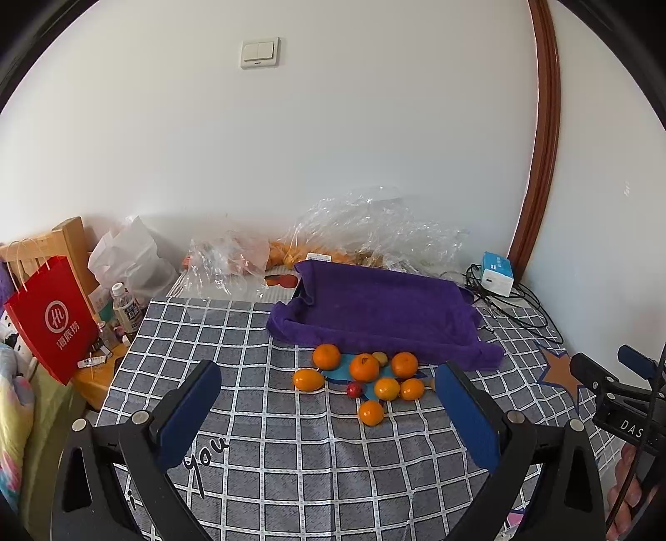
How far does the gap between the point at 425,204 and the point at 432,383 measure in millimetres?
459

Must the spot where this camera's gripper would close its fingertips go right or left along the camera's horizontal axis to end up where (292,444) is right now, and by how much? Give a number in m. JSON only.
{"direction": "left", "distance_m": 0.041}

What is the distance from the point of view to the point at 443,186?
0.584 meters

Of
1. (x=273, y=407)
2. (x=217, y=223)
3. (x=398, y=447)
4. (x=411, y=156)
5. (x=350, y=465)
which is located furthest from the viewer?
(x=217, y=223)

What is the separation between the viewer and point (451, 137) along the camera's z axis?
1.686 feet

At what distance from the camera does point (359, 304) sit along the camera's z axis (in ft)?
1.595

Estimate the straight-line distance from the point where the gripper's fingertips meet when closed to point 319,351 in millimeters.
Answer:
231

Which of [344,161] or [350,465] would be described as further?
[344,161]

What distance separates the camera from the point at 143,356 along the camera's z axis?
325 mm

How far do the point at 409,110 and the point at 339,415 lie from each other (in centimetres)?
64.2

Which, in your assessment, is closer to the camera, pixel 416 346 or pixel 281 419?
pixel 281 419

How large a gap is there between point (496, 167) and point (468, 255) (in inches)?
11.17

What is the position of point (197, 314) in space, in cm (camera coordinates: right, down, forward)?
(-22.6, 4.5, 40.0)

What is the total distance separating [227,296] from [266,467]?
315 mm

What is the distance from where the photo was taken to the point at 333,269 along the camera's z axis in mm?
540

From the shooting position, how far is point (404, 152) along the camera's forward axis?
54.1 cm

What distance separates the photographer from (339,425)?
285 millimetres

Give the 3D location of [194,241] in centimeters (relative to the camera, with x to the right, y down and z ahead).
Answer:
(-29.6, -10.5, 50.5)

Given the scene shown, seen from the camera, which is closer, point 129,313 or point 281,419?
point 281,419

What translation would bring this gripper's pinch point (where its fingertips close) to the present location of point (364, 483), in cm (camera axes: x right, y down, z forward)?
(4.0, 17.9, 9.0)

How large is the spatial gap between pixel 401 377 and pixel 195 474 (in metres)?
0.304

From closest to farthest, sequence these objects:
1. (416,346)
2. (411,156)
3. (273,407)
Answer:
(273,407), (416,346), (411,156)

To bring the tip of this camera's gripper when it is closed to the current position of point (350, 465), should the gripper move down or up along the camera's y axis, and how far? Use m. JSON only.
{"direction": "down", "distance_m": 0.164}

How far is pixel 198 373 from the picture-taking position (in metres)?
0.086

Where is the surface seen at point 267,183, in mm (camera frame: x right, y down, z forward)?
(-147, -254, 572)

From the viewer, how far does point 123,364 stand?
303 millimetres

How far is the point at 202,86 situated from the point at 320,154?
35.9 centimetres
